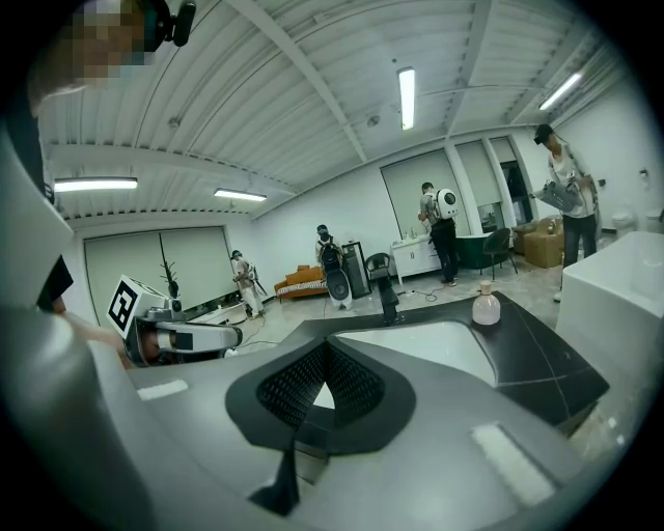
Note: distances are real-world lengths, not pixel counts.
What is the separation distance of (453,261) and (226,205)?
201.38 inches

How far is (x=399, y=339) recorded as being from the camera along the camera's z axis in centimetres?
43.9

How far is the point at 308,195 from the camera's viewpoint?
3.88 meters

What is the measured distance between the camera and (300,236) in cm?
416.8

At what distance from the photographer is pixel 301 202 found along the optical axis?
157.27 inches

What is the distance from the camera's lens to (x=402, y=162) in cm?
300.8

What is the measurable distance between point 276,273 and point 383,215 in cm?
344.1

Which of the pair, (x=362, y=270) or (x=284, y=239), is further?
(x=284, y=239)

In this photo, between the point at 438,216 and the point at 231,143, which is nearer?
the point at 231,143

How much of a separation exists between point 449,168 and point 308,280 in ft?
14.04

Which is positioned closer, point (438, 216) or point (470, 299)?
point (470, 299)

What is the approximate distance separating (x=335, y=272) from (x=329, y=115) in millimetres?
2302

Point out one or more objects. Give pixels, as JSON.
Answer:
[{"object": "bottle", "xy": [486, 306]}]

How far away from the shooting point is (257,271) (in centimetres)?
458.3

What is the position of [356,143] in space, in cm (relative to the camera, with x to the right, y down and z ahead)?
(44.6, -206.9, 235.1)

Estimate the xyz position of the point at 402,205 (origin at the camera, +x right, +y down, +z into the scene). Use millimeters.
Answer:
(1571, -1239, 3191)

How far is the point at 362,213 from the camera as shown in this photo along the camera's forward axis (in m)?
3.48

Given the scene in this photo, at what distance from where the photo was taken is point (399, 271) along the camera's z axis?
9.456 ft
